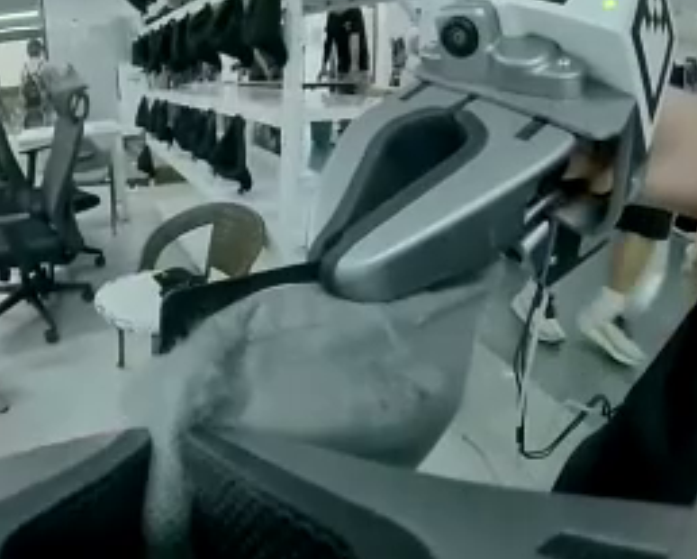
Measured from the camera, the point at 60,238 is 144 centimeters away.
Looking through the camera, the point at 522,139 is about 16 centimeters away.
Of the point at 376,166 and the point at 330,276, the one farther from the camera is the point at 376,166.
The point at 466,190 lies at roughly 15 centimeters from the camera.
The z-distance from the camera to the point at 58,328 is 155 centimeters.
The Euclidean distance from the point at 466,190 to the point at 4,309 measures 201 centimeters.
